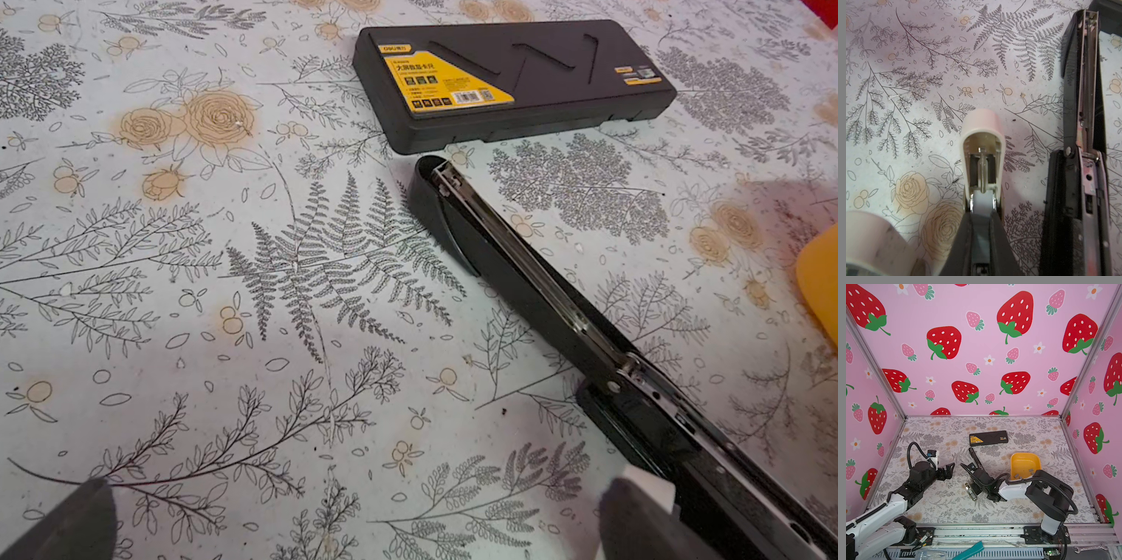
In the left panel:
fingertip line-up move for the yellow label at (438, 81) = Right 5 cm / up 2 cm
sideways alignment to the black stapler at (517, 277) = Right 8 cm
fingers to the yellow label at (438, 81) forward along the gripper's axis = 26 cm
